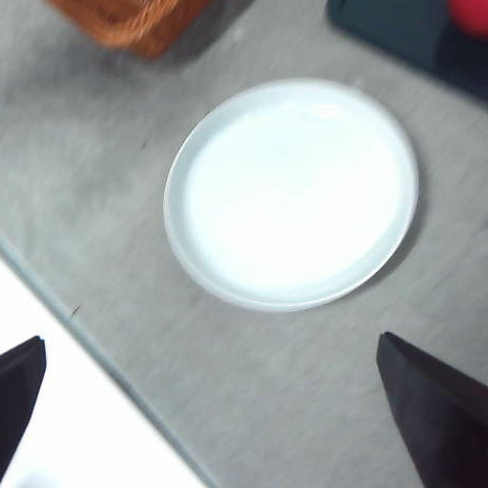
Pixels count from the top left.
Input: Tell me the width of the white plate in the real world.
[A] 8.6 cm
[B] 18.6 cm
Output: [B] 18.6 cm
Input: depth of the dark tray
[A] 21.1 cm
[B] 126.9 cm
[C] 38.4 cm
[D] 69.8 cm
Output: [C] 38.4 cm
Input: Find the distance between the white plate and the camera.
[A] 36.4 cm
[B] 20.0 cm
Output: [A] 36.4 cm
